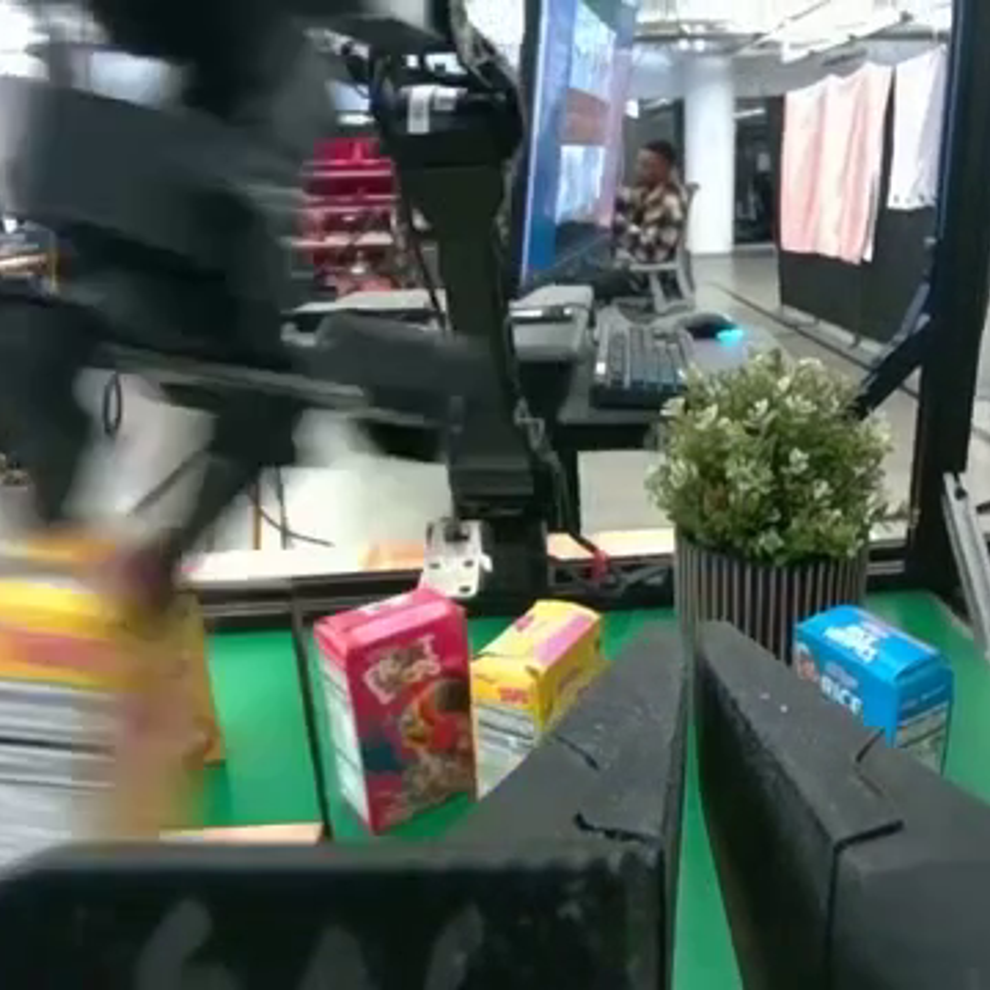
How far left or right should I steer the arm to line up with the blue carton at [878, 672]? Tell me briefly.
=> Around 11.9 centimeters right.
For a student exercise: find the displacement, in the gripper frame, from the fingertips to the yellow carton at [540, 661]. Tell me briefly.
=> 4.5 centimeters left, 17.0 centimeters down and 29.4 centimeters forward to reach the yellow carton at [540, 661].
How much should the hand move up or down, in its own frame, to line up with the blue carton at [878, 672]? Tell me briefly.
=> Roughly 16.7 centimeters down.
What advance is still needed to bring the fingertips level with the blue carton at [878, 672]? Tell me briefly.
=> The blue carton at [878, 672]: 27.9 centimeters.
